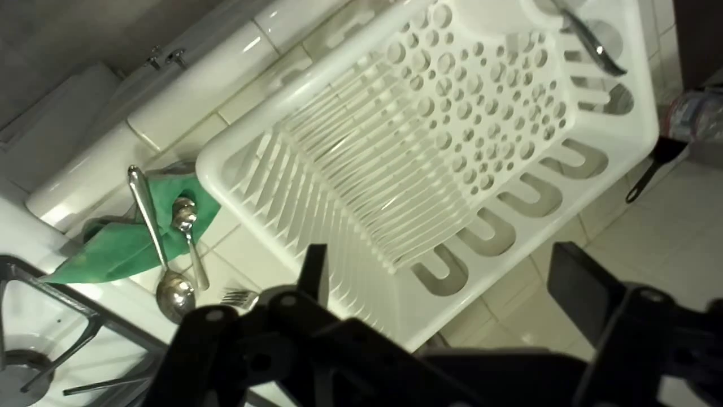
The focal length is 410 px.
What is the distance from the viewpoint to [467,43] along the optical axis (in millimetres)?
498

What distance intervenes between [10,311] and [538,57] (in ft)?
2.224

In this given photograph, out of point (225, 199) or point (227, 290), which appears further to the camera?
point (227, 290)

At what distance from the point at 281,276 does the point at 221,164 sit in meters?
0.230

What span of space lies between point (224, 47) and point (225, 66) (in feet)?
0.057

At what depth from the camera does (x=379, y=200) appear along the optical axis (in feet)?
1.746

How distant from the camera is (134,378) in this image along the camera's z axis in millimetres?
482

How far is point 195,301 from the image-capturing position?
1.572 feet

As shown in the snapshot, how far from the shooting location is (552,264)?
0.161 metres

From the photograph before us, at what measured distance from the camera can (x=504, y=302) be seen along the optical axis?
0.732m

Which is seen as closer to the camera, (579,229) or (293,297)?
(293,297)

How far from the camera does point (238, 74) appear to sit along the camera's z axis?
1.333 ft

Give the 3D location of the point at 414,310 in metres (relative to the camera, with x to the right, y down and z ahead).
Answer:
(0.063, 0.130, 0.524)

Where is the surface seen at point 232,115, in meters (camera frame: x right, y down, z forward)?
(-0.135, -0.094, 0.424)

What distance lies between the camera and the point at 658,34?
60.2 cm

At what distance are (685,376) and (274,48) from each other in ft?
1.309

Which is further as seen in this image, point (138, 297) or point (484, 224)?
point (484, 224)

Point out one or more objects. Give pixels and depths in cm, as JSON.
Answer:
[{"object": "fork", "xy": [240, 297], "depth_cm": 51.3}, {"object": "dishrack", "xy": [316, 74], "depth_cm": 31.8}]
